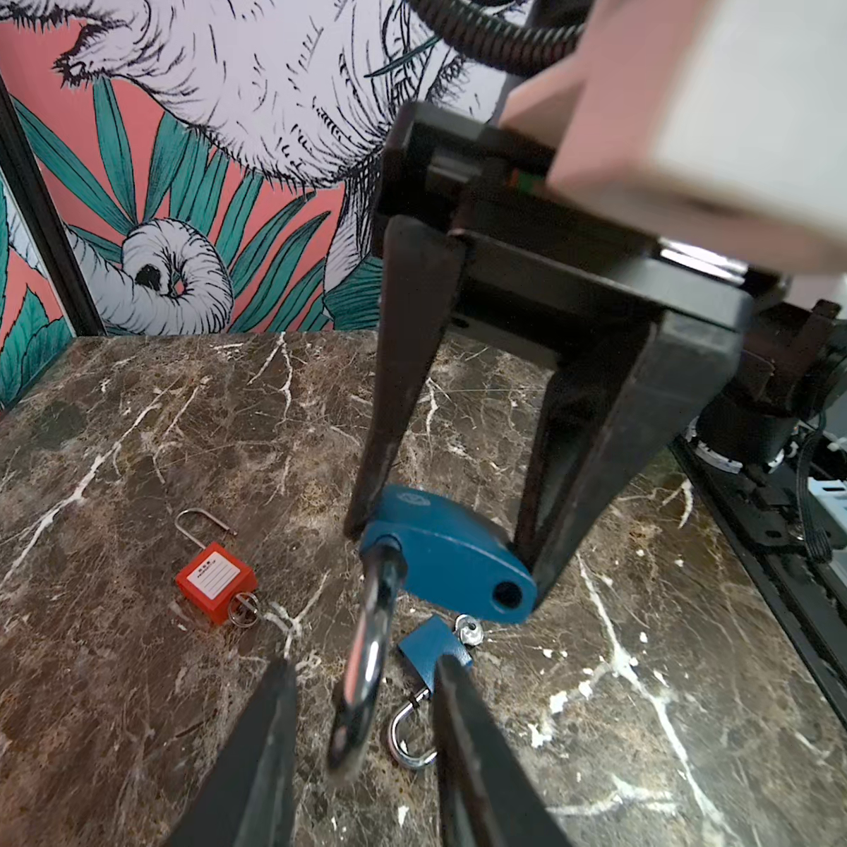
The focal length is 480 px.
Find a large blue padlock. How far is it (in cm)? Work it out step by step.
Position in the image: (466, 572)
Edges: (369, 520), (536, 592)
Size in pixels = √((536 − 369)² + (592 − 520)²) = 182 px
Physical size ≈ 4.4 cm
Depth = focal length × physical size / size in pixels = 480 × 4.4 / 182 = 11.6 cm
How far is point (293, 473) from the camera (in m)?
0.455
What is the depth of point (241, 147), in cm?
59.2
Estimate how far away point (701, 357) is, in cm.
10.5
